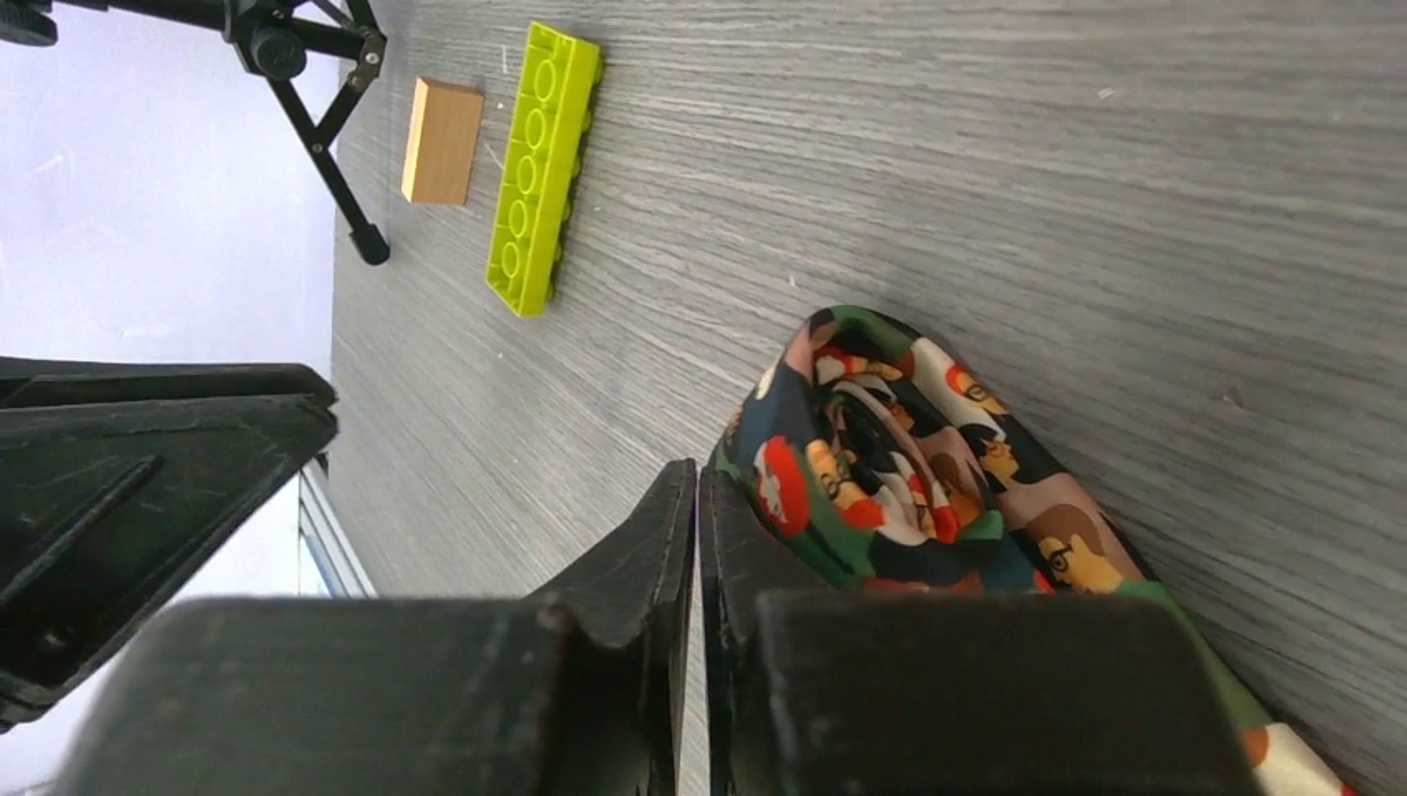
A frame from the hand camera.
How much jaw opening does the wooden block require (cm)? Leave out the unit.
2.7

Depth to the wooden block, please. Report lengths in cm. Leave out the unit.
29.5

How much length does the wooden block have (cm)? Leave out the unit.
5.0

